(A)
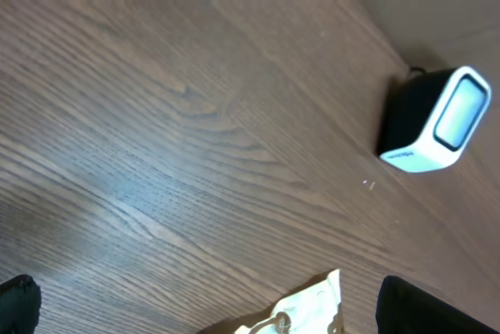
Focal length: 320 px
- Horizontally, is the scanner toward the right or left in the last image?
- right
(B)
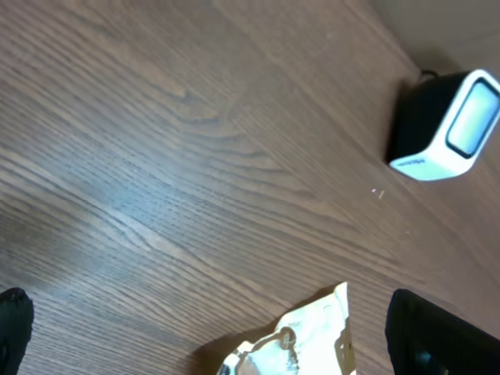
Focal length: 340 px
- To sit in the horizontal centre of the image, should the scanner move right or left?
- left
